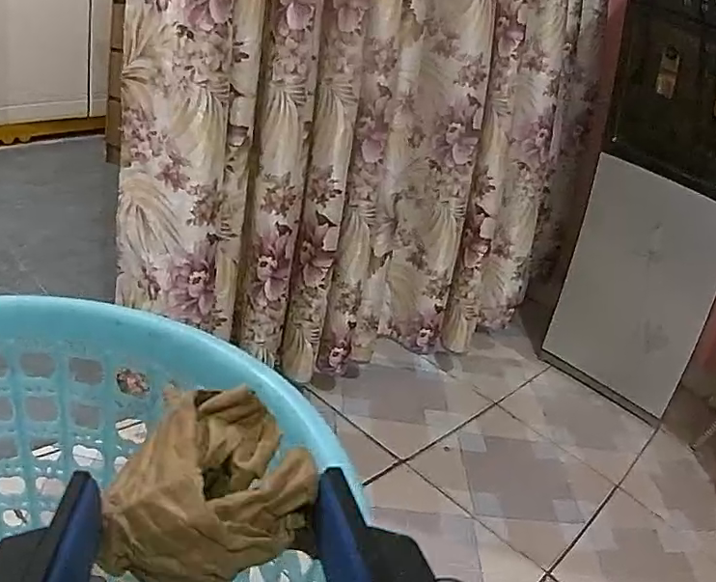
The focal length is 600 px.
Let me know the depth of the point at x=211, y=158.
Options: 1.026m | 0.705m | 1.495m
0.705m
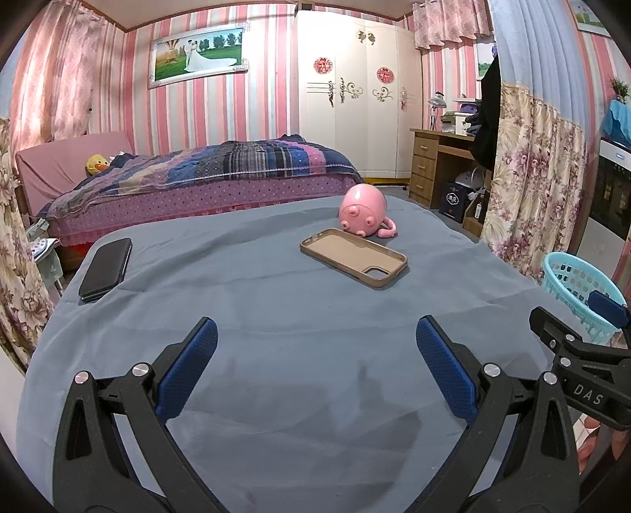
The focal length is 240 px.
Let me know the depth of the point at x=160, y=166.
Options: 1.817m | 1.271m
1.271m
